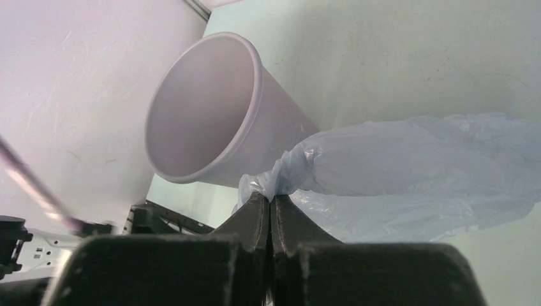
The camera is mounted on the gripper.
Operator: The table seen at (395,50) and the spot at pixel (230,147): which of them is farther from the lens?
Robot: The table seen at (395,50).
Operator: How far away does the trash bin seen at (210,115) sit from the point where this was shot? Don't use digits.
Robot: Five hundred forty-five millimetres.
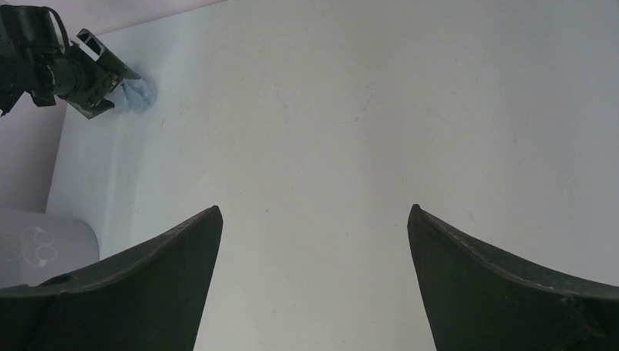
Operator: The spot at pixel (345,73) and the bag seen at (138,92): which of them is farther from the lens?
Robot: The bag seen at (138,92).
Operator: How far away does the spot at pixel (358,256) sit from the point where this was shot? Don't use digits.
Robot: Four hundred ninety-seven millimetres.
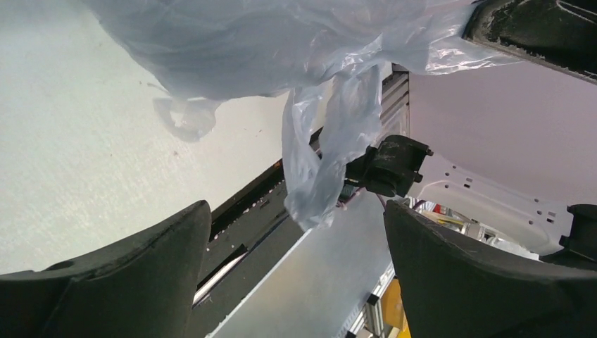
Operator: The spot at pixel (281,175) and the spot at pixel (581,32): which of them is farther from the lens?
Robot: The spot at pixel (281,175).
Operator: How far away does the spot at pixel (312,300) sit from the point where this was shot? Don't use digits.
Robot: Five hundred eighty-five millimetres.
